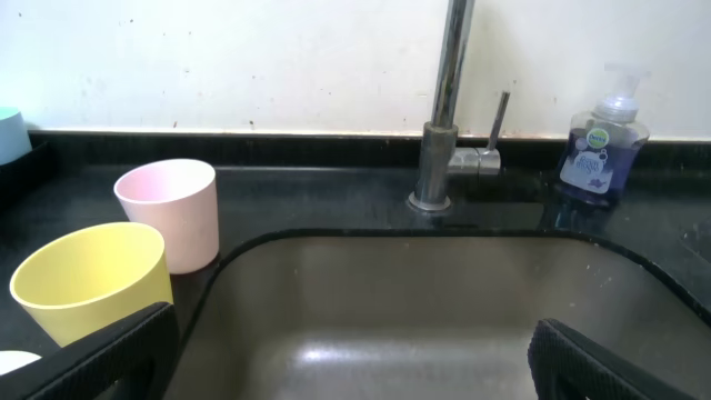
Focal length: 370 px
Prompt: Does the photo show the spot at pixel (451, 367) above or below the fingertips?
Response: below

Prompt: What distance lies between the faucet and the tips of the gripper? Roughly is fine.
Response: 33 cm

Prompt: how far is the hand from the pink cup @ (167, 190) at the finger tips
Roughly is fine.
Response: 28 cm

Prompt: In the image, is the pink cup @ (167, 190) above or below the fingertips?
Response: above

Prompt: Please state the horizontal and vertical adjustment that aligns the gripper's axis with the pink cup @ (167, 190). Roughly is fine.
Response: 17 cm to the left, 7 cm down

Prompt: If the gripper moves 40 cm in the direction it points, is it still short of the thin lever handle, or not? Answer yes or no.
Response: no

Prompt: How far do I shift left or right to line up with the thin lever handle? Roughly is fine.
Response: 15 cm to the right

